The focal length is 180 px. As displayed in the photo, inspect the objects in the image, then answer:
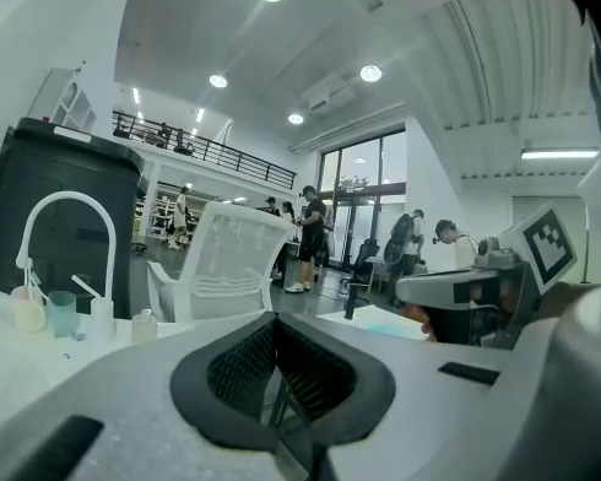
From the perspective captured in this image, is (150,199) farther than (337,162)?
No

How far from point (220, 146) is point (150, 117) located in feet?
8.32

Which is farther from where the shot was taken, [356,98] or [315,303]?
[356,98]

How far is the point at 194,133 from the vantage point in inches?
192.57

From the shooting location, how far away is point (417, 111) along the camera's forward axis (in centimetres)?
158.6

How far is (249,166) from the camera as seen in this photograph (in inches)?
235.08

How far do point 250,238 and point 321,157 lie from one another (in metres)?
7.13

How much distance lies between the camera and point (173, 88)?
3.60m

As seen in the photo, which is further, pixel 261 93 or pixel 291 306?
pixel 261 93

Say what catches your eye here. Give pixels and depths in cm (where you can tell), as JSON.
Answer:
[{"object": "arched faucet", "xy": [112, 237], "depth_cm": 28.3}, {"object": "teal cup", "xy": [63, 314]}]

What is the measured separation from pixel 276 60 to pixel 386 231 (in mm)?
5456

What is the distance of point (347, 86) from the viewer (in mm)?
4197

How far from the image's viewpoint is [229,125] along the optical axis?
5.29 m

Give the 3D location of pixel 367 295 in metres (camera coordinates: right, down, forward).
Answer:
(1.339, 1.094, 3.623)

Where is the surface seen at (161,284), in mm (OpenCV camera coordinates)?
(-535, 184, 597)

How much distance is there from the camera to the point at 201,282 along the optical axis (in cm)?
64.2

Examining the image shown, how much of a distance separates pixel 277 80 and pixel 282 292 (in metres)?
5.46

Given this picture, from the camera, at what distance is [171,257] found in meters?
3.14
